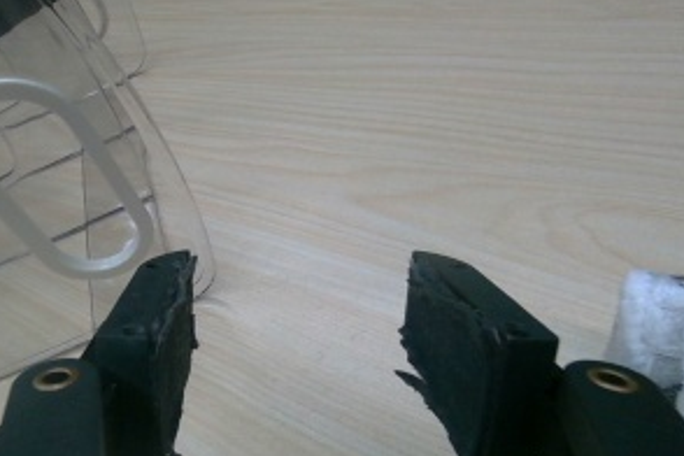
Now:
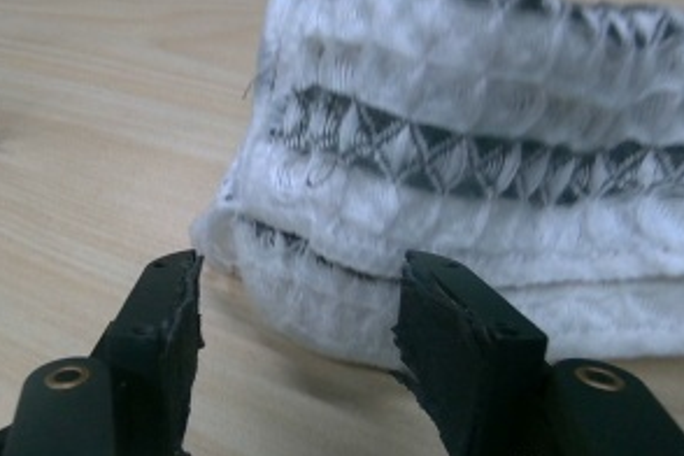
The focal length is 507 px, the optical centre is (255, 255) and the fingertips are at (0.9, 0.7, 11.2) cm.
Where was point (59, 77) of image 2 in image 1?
[261, 229]
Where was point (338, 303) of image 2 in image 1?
out of view
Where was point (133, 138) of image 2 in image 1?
[348, 301]
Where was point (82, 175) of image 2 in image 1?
[301, 336]
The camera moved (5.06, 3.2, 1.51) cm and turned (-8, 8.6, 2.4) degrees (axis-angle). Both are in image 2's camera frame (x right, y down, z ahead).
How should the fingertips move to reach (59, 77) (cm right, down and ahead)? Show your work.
Same point in image 1: (261, 229)
Lens distortion: small
With the camera's turn undone = (261, 229) rotated by (8, -8.6, -2.4) degrees = (181, 158)
Shift in x = 181 − 59 = 122 px
Pixels from centre = 181 − 255 = -74 px
Depth = (focal length × move right − pixels from centre × move ahead) ÷ shift = (507 × 5.06 − (-74) × 1.51) ÷ 122 = (2565.42 − (-111.74)) ÷ 122 = 2677.16 ÷ 122 = 21.9 cm
Right of the camera = (x − centre x) × depth ÷ focal length = (59 − 255) × 21.9 ÷ 507 = -8.5 cm
Down from the camera = (y − centre y) × depth ÷ focal length = (77 − 255) × 21.9 ÷ 507 = -7.7 cm
Offset = (right, down, depth) − fingertips = (-8.5, -7.7, 21.9) − (0.9, 0.7, 11.2) = (-9.4, -8.4, 10.7) cm
Between the fingers? no
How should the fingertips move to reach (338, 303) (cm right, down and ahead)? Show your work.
Same point in image 1: out of view, so can't triangulate
Estimated depth ≈ 10.0 cm
Right of the camera = (x − centre x) × depth ÷ focal length = (338 − 255) × 10.0 ÷ 507 = 1.6 cm
Down from the camera = (y − centre y) × depth ÷ focal length = (303 − 255) × 10.0 ÷ 507 = 0.9 cm
Offset = (right, down, depth) − fingertips = (1.6, 0.9, 10.0) − (0.9, 0.7, 11.2) = (0.7, 0.2, -1.2) cm
Between the fingers? yes
